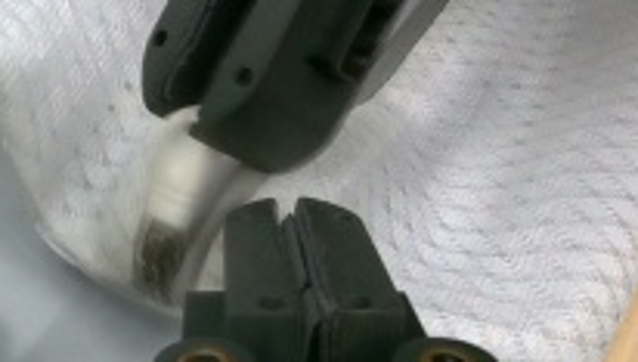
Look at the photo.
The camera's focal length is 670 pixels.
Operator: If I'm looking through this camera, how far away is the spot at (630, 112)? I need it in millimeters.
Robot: roughly 173 mm
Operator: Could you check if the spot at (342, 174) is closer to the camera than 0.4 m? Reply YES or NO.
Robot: YES
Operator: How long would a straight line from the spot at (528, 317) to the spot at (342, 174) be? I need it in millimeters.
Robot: roughly 49 mm
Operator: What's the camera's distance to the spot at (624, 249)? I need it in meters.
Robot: roughly 0.155 m
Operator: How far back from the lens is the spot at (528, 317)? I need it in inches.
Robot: roughly 5.6 in
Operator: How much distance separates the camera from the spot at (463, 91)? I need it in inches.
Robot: roughly 7.0 in
